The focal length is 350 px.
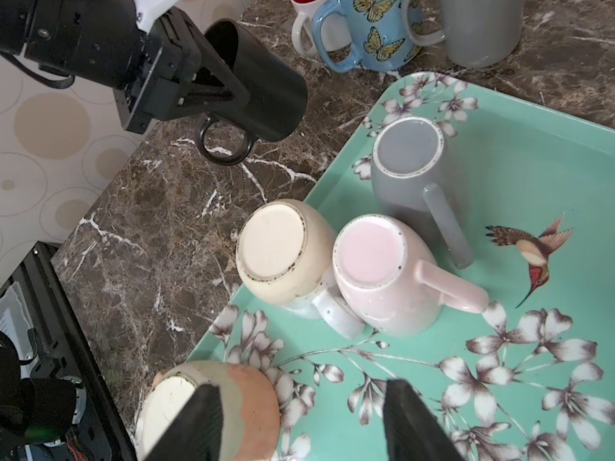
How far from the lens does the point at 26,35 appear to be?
180 millimetres

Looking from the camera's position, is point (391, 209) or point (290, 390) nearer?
point (391, 209)

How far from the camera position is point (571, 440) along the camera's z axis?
255 millimetres

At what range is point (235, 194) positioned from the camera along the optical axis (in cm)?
46.6

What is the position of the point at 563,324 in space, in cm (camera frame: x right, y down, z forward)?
(19.4, 6.5, 27.7)

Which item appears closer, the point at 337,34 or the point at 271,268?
the point at 271,268

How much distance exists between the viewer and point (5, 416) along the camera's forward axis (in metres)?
0.356

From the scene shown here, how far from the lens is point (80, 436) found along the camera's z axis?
423 mm

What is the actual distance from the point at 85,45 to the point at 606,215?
393 millimetres

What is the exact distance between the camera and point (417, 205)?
0.895 ft

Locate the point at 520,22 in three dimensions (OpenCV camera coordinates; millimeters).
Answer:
(215, -197, 345)

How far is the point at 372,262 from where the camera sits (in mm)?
245

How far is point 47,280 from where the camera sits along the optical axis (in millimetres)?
567

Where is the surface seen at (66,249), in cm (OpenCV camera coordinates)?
(-40.0, 2.7, 58.1)

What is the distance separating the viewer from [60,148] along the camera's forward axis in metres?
0.570

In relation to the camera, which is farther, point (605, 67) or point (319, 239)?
point (605, 67)

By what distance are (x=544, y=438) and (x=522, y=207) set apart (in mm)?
165

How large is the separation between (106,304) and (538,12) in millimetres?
633

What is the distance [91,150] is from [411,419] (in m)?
0.683

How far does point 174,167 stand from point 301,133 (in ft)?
0.713

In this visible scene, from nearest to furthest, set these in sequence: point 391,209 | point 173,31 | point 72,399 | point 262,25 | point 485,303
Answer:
point 173,31 → point 485,303 → point 391,209 → point 72,399 → point 262,25

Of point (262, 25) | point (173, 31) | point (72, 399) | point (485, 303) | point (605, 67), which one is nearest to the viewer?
point (173, 31)

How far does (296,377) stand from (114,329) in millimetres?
276
